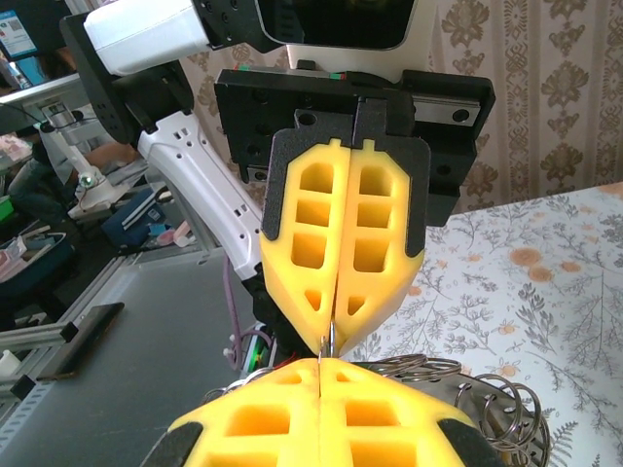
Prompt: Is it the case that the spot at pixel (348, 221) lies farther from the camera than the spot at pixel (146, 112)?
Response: No.

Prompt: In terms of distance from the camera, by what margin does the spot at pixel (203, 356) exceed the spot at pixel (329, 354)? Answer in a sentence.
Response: In this image, the spot at pixel (203, 356) is behind the spot at pixel (329, 354) by roughly 44.8 centimetres.

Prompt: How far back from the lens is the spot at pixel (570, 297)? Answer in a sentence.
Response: From the viewpoint of this photo, the spot at pixel (570, 297) is 45.4 centimetres away.

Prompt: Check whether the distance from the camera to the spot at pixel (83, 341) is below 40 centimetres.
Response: No.

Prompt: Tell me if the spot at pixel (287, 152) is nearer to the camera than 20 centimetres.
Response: Yes.

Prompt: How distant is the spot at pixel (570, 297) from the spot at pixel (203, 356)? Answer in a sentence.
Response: The spot at pixel (203, 356) and the spot at pixel (570, 297) sit about 49.4 centimetres from each other.

